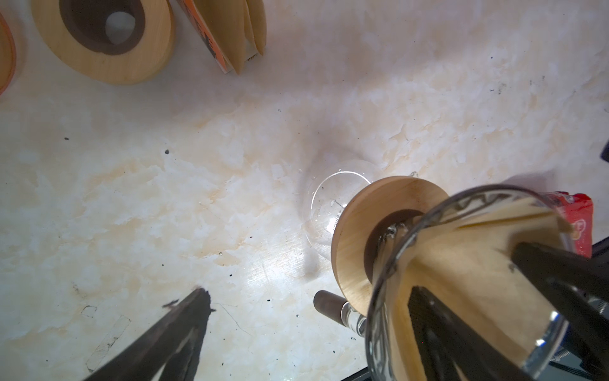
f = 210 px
Query: The brown paper coffee filter at (461, 264) — depth?
Options: 123 mm | 66 mm
Result: 123 mm
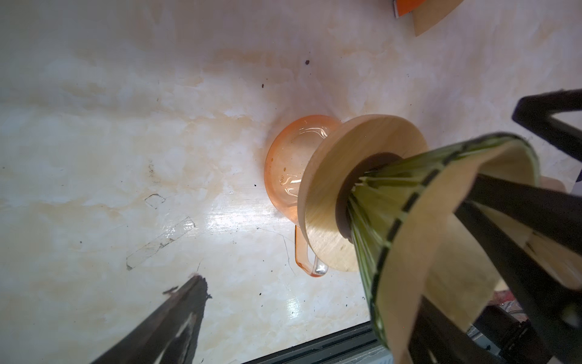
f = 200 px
Query: The wooden collar at (327, 176) — depth?
Options: 113 mm | 78 mm | 165 mm | 53 mm
Result: 113 mm
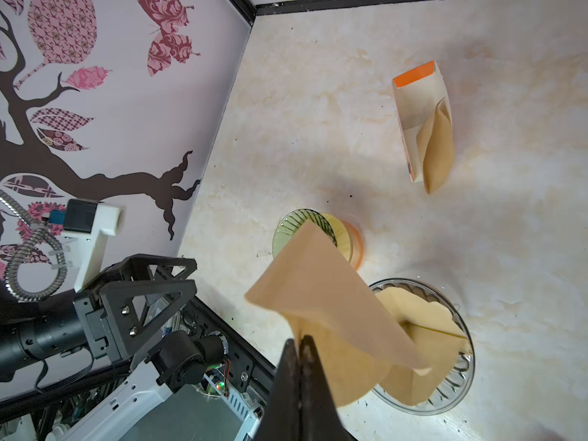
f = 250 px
Query: The surface at (521, 344) — depth?
Options: 321 mm | 172 mm | 92 mm
Result: 321 mm
